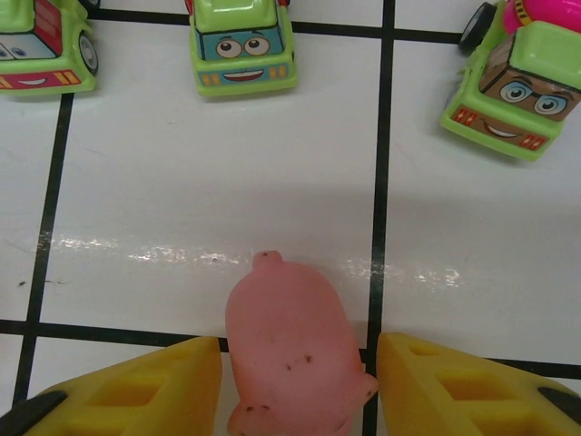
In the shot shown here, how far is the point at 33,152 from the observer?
0.110 m

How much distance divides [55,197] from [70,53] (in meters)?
0.042

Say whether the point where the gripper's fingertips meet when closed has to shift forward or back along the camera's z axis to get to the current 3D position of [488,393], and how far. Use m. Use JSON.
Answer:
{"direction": "back", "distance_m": 0.025}

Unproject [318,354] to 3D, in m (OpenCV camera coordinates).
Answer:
(0.006, 0.029, 0.078)

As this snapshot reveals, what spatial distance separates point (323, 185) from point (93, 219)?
7.0 cm

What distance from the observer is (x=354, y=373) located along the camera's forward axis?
80 mm

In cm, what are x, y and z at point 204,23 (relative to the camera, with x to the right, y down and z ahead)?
(-2.1, -4.8, 8.6)

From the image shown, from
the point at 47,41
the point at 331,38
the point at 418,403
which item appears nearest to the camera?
the point at 418,403

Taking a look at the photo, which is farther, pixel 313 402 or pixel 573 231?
pixel 573 231

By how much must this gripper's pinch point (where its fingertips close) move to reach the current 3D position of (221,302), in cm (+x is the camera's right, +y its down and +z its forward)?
(-2.2, -1.1, 1.2)

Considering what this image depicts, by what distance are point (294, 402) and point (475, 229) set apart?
0.073 metres

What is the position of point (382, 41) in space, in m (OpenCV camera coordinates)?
(0.030, -0.058, 0.114)

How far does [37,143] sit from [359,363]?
0.374 feet

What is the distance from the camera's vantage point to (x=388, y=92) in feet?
0.367

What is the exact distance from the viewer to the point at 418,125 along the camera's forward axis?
0.111 metres

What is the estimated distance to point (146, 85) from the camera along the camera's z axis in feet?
0.369

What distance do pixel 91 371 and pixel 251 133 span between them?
8.4cm

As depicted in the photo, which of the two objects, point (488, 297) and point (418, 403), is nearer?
point (418, 403)

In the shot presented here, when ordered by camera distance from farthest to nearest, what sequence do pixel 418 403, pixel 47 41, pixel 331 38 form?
pixel 331 38 → pixel 47 41 → pixel 418 403

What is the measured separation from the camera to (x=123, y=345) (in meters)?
0.103

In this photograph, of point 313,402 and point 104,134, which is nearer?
point 313,402

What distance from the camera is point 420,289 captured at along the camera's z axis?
0.105m

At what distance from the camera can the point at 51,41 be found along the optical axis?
3.70 inches

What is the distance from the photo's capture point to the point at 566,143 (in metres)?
0.110

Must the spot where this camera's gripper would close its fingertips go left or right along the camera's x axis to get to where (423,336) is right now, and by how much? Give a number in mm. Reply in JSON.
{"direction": "right", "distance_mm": 36}

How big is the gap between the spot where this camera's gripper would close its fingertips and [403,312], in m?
0.034
